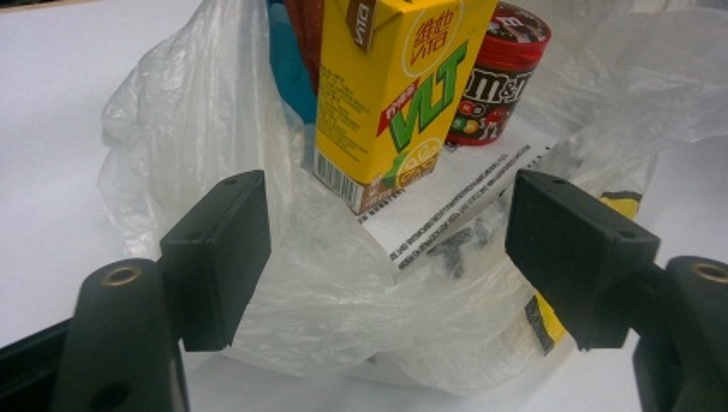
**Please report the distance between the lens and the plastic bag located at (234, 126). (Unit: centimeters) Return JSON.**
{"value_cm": 14.5}

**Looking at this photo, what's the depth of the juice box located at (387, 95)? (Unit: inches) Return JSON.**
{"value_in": 5.9}

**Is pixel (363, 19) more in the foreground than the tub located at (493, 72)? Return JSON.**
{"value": true}

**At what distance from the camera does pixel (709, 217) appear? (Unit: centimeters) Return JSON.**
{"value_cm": 24.2}

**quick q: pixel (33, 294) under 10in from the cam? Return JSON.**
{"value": true}

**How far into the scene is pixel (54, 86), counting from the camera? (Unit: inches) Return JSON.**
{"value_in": 9.4}

